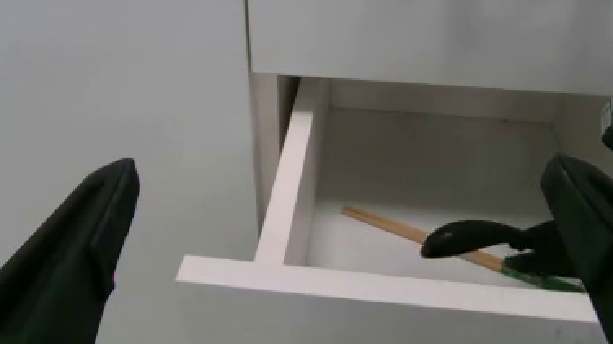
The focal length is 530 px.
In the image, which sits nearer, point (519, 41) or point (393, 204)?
point (519, 41)

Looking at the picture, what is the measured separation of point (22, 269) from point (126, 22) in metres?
0.344

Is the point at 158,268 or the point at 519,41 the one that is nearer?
the point at 519,41

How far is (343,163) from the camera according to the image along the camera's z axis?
590mm

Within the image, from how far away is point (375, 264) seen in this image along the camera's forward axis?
1.597 feet

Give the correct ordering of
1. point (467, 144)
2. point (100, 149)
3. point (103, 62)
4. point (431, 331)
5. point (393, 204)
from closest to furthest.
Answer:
point (431, 331) < point (103, 62) < point (100, 149) < point (393, 204) < point (467, 144)

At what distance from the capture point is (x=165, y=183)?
48.1 centimetres

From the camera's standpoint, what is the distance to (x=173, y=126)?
44.5 centimetres

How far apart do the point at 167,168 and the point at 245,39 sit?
0.143 meters

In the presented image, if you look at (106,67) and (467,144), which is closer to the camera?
(106,67)

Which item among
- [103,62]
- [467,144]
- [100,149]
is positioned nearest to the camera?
[103,62]

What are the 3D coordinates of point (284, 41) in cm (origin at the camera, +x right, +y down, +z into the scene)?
(-1.6, -9.3, 39.4)

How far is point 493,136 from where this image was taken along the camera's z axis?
2.073ft

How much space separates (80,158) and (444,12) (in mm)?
328

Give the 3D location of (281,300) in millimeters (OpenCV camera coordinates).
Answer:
(-12, 64, 258)

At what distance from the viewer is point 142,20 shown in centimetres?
39.5

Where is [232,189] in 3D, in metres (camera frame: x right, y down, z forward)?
(-0.065, 0.017, 0.476)

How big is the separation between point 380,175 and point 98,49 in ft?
1.001

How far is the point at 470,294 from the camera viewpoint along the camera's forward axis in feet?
0.827

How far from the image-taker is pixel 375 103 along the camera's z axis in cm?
66.7

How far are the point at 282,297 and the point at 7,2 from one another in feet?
1.027

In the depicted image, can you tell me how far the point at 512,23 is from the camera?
370 mm

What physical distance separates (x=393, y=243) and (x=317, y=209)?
0.084m
